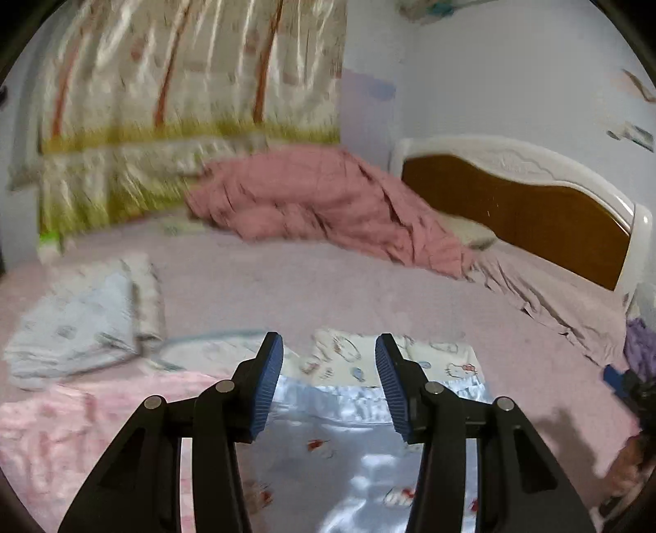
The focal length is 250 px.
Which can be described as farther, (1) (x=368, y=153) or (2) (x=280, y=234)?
(1) (x=368, y=153)

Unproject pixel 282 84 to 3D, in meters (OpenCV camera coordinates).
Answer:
(-0.201, -0.867, 0.903)

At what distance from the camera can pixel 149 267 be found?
1.433 ft

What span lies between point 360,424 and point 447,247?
60.9cm

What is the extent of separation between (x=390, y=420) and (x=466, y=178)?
1158 mm

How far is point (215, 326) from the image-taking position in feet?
1.26

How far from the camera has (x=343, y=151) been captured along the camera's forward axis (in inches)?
37.76

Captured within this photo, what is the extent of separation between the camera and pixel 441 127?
1121 mm

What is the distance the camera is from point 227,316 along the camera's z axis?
1.354 feet

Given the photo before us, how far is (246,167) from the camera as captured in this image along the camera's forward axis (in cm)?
74.5

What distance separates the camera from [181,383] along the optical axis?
25.4 cm

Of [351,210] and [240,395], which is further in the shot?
[351,210]

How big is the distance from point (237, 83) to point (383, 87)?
2.872 feet

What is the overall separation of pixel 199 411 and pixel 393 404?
6.6 cm

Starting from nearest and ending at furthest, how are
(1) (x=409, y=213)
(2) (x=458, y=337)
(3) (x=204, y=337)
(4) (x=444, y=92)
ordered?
(3) (x=204, y=337)
(2) (x=458, y=337)
(1) (x=409, y=213)
(4) (x=444, y=92)

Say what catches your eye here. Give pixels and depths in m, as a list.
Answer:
- pink bed (369,295): 0.536 m

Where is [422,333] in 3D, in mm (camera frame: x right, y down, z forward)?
(176, 110, 431)

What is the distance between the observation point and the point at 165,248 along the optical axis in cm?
63.8
